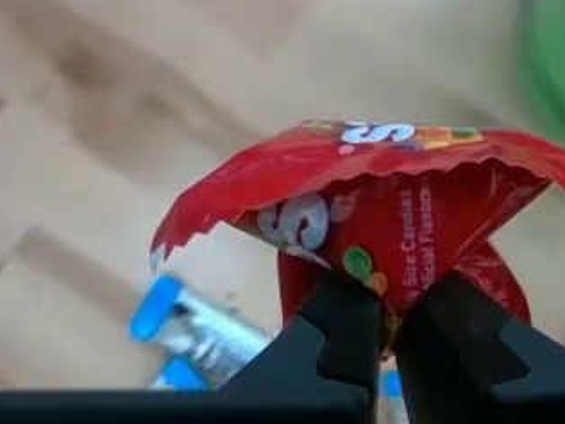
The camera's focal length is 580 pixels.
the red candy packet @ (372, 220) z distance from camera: 91 mm
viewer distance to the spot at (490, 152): 84 mm
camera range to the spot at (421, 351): 83 mm
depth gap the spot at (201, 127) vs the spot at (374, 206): 207 mm
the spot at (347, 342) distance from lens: 68 mm
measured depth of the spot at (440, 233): 89 mm
